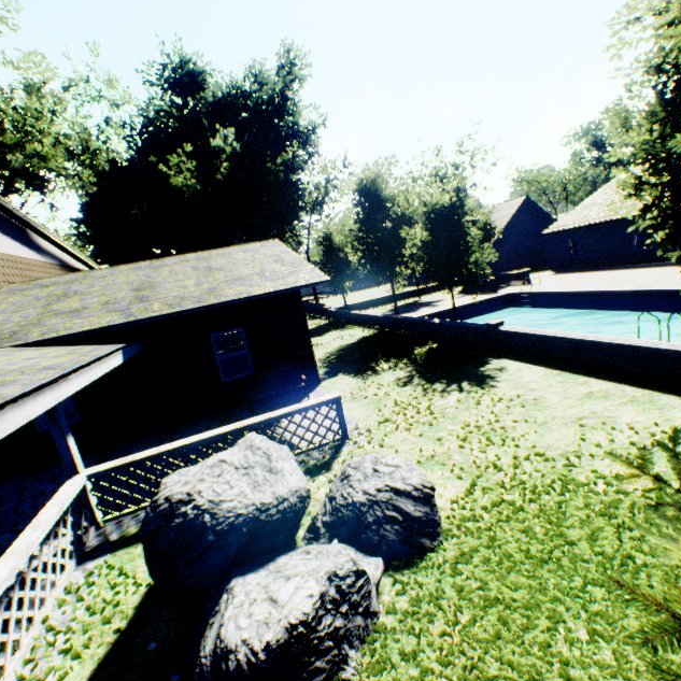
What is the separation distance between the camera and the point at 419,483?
15.4ft

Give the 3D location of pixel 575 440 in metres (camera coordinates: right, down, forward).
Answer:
(4.05, 1.73, 5.95)

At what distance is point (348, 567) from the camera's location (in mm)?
3728

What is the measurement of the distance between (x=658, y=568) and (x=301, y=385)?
27.7ft

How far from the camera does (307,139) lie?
1895 inches

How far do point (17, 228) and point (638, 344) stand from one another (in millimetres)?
22399

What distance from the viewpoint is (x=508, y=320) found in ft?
78.7

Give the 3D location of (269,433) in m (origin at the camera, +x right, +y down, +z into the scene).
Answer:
(-1.48, 1.92, 7.16)

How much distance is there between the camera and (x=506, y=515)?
460 cm

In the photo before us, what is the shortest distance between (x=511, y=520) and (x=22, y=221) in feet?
67.8

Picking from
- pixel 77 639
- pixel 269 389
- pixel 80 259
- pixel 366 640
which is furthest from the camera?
pixel 80 259

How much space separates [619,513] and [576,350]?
5.75 metres

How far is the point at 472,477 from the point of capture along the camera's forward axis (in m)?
5.48

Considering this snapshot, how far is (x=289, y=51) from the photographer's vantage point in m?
44.9

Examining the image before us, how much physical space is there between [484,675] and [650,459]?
2.29 metres

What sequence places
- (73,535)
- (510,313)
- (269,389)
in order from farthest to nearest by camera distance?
(510,313)
(269,389)
(73,535)

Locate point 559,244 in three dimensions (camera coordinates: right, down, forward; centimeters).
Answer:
(1912, -833, 3000)

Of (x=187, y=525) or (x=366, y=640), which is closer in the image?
(x=366, y=640)

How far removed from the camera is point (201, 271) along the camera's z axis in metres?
12.3

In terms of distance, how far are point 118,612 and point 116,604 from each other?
130 mm

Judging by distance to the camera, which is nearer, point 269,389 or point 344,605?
point 344,605

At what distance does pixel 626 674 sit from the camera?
8.97 ft

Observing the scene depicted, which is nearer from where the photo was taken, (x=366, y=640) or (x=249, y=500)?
(x=366, y=640)
